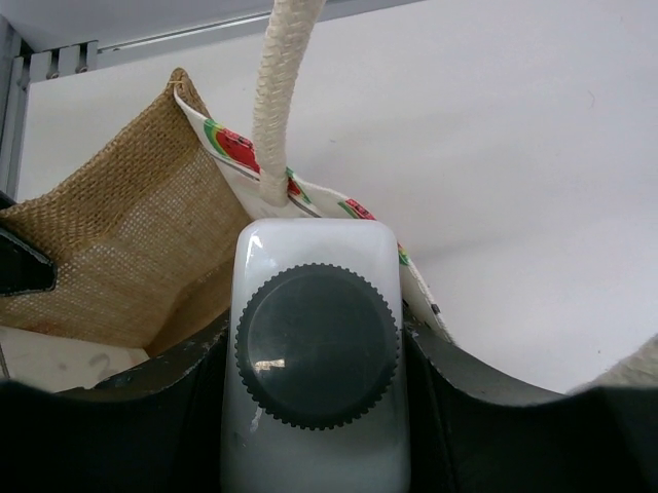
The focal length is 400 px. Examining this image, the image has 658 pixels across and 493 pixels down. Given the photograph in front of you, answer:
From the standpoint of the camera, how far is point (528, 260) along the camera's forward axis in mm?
273

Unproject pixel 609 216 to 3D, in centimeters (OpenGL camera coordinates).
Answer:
(19.7, 2.4, -28.0)

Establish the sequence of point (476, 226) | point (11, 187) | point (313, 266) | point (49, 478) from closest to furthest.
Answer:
point (49, 478) → point (313, 266) → point (476, 226) → point (11, 187)

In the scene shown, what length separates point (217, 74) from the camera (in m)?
0.36

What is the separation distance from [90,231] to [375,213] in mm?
189

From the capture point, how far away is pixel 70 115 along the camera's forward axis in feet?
1.16

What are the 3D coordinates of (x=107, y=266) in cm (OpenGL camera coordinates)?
(-9.7, -0.7, -17.6)

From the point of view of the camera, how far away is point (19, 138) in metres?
0.36

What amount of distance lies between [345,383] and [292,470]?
2.9cm

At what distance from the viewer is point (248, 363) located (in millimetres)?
88

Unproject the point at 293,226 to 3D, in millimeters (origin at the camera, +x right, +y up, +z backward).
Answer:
(-10, 7, -115)

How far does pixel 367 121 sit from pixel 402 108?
1.22 inches

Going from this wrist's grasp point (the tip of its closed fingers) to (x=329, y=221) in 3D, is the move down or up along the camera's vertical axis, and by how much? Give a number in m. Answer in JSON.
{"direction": "up", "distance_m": 0.028}

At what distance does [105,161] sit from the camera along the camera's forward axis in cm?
15.0

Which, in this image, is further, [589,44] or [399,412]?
[589,44]

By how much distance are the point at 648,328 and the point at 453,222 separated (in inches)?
5.38

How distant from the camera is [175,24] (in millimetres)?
420

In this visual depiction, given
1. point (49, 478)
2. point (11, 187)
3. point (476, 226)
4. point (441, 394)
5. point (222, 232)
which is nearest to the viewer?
point (49, 478)

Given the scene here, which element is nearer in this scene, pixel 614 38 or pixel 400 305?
pixel 400 305

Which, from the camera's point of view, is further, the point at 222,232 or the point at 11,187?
the point at 11,187

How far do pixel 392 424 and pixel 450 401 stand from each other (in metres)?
0.04

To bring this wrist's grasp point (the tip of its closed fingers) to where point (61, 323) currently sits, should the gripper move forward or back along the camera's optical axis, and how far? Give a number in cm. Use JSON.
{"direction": "forward", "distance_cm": 2.2}

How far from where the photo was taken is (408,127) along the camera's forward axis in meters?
0.32

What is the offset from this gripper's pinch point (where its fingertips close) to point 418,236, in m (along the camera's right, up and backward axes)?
(0.068, 0.030, -0.137)

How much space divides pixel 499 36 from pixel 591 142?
0.409 ft

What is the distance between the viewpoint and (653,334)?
24.9cm

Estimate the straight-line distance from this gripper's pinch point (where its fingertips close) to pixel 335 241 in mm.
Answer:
42
